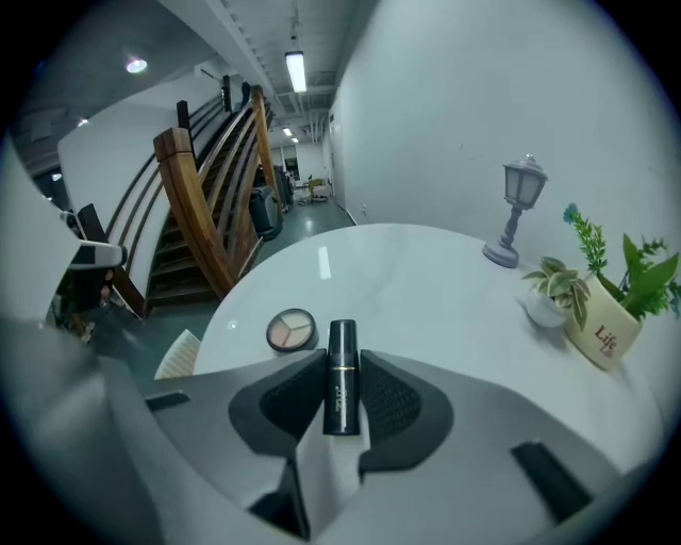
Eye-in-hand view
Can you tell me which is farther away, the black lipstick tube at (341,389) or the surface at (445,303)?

It's the surface at (445,303).

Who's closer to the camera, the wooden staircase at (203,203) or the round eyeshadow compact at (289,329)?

Looks like the round eyeshadow compact.

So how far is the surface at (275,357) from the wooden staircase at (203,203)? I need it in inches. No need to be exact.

Around 44 in.

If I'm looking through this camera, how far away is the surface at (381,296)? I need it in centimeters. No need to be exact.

Roughly 19 cm.

